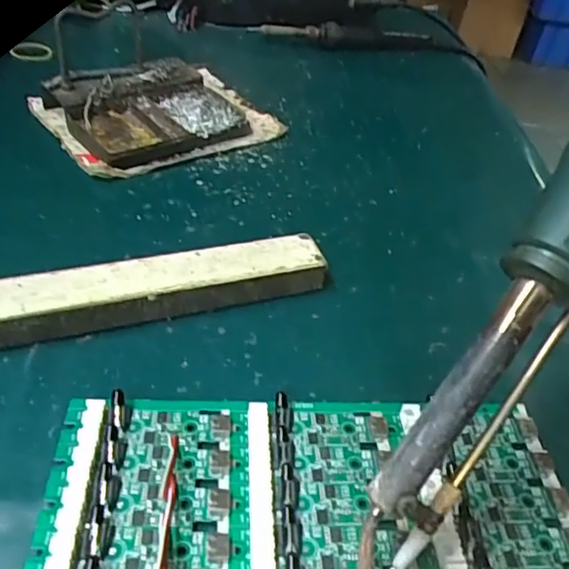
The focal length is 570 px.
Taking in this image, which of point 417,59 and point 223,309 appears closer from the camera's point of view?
point 223,309

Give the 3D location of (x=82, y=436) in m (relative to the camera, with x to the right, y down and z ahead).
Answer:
(-0.074, 0.056, 0.210)

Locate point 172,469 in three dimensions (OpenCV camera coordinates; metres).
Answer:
(-0.041, 0.068, 0.209)

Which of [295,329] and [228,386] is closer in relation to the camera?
[228,386]

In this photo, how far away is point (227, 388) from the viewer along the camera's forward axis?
9.61 inches

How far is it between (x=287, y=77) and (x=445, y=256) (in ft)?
0.823

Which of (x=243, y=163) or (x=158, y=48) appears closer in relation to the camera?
(x=243, y=163)

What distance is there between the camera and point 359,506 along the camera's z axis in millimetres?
207

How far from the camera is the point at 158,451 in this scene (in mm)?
215

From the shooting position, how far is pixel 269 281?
0.921 feet

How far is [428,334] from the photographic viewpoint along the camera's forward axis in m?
0.282

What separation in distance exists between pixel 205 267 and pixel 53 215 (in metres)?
0.109

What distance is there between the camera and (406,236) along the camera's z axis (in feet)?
1.124

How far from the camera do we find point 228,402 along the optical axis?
0.235 metres

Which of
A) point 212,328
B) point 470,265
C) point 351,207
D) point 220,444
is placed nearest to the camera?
point 220,444

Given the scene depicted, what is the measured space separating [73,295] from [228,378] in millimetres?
78

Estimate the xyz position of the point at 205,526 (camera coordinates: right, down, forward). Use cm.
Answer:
(-2.7, 8.3, 19.6)

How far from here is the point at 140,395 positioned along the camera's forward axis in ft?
0.777

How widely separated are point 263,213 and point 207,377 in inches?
5.15

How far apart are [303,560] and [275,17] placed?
0.512 meters

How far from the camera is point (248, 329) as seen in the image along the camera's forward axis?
27.2 centimetres

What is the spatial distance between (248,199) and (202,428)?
171 millimetres

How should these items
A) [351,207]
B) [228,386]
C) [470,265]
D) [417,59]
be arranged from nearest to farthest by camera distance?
[228,386], [470,265], [351,207], [417,59]
